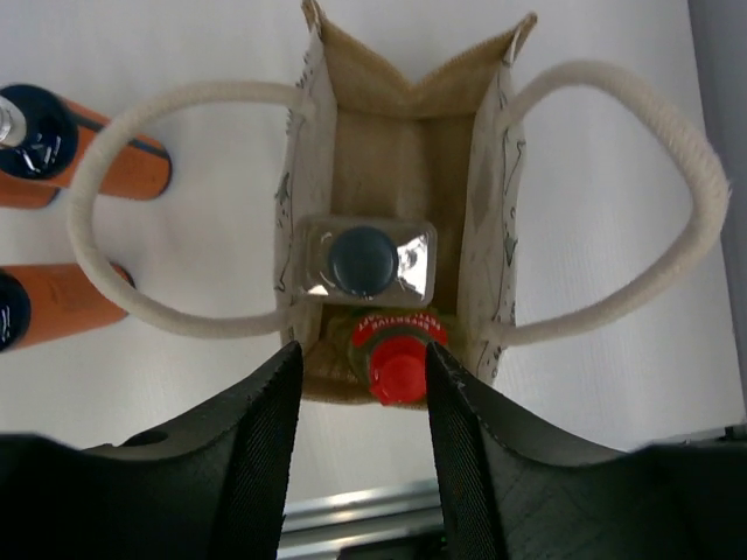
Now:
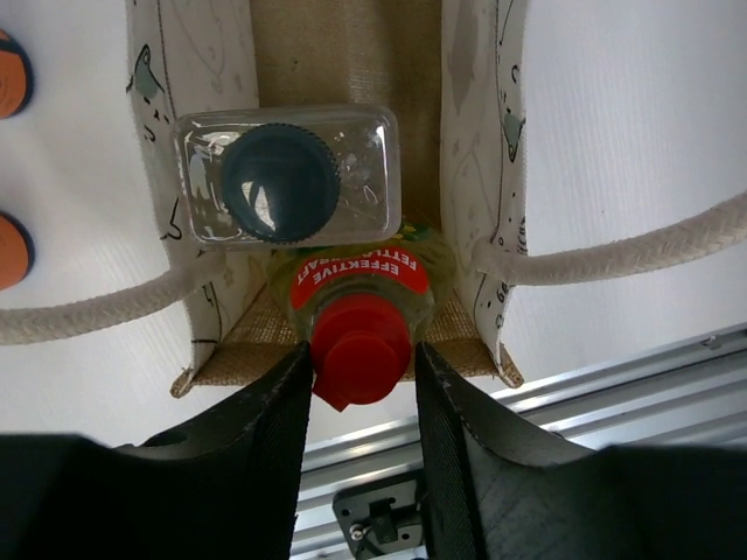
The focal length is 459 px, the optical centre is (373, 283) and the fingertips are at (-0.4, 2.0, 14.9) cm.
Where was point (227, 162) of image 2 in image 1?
[330, 244]
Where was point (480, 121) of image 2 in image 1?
[490, 240]
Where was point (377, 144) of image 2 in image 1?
[423, 245]
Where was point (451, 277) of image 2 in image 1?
[462, 346]
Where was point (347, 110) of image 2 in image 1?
[406, 223]
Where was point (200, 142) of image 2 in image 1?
[313, 231]
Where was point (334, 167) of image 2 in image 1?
[396, 255]
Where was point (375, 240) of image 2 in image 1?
[414, 307]
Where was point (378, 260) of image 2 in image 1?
[415, 319]
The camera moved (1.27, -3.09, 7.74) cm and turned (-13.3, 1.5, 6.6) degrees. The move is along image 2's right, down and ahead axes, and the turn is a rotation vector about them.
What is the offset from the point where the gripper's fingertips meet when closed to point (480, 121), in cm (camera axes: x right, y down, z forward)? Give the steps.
Match in image 1: (490, 240)
Lens distortion: small
Without the rotation = (490, 240) rotated by (13.3, -1.5, -6.6) degrees = (471, 115)
Disparity in x = 471 - 480 = -9 px, too small to triangulate
Estimated depth ≈ 20.0 cm
Right of the camera = (x - centre x) * depth / focal length = (480 - 373) * 20.0 / 459 = 4.7 cm
Down from the camera = (y - centre y) * depth / focal length = (121 - 283) * 20.0 / 459 = -7.1 cm
From the fingertips = (right, down, depth) - fingertips = (4.7, -7.1, 20.0) - (-0.4, 2.0, 14.9) = (5.1, -9.1, 5.1) cm
Between the fingers? no
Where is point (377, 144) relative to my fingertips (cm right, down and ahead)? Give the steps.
Match in image 1: (423, 245)
Lens distortion: small
Without the rotation = (423, 245) rotated by (13.3, -1.5, -6.6) degrees = (402, 129)
Disparity in x = 402 - 377 = 25 px
Pixels from centre = 402 - 373 = 29 px
Depth = (focal length * move right - pixels from centre * move ahead) / disparity = (459 * 1.27 - 29 * 7.74) / 25 = (582.93 - 224.46) / 25 = 358.47 / 25 = 14.3 cm
Right of the camera = (x - centre x) * depth / focal length = (377 - 373) * 14.3 / 459 = 0.1 cm
Down from the camera = (y - centre y) * depth / focal length = (144 - 283) * 14.3 / 459 = -4.3 cm
From the fingertips = (right, down, depth) - fingertips = (0.1, -4.3, 14.3) - (-0.4, 2.0, 14.9) = (0.5, -6.3, -0.6) cm
Between the fingers? no
